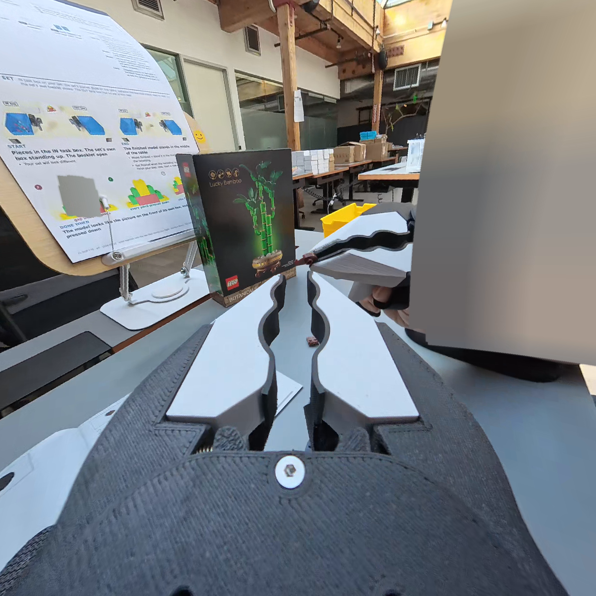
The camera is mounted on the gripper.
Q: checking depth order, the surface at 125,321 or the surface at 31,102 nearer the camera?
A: The surface at 31,102.
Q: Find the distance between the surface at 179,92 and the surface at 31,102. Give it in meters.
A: Approximately 4.999m.
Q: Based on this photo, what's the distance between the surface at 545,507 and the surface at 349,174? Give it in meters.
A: Approximately 5.079m.
